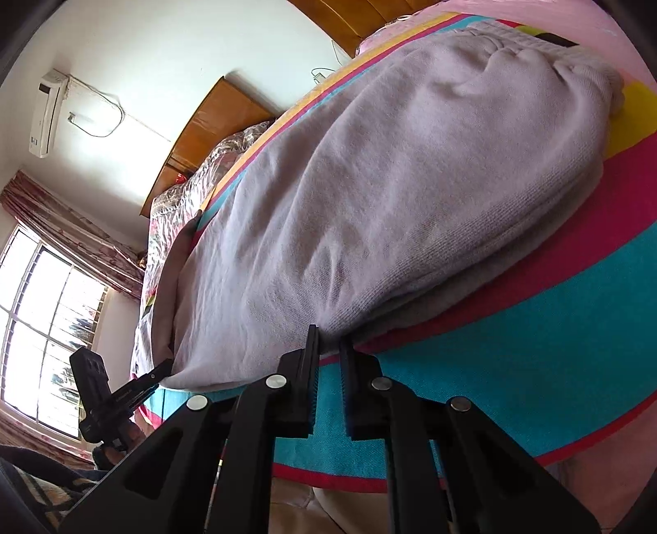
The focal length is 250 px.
> In the actual world, the spot at pixel (472, 207) is how far from the spot at pixel (388, 109)? Answer in meters.
About 0.113 meters, straight-line.
> In the actual world, the spot at pixel (157, 261) is how far from the spot at pixel (444, 379)? Answer in meters.
About 2.039 meters, straight-line.
> In the actual world, the spot at pixel (343, 203) is how far from the spot at pixel (419, 142)? Answer in meters.
About 0.064 meters, straight-line.
> Check whether the distance from the camera to the spot at pixel (443, 312) exceeds 0.055 meters. (Y/N)
Y
> Is the spot at pixel (388, 109) less than 0.3 meters away from where the picture was taken? (Y/N)
Y
